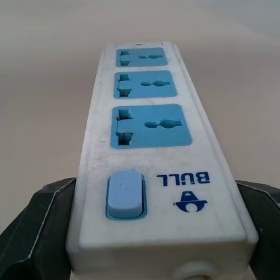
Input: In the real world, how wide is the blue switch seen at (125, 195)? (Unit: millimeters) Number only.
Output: 11
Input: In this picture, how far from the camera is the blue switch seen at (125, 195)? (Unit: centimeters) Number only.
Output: 7.8
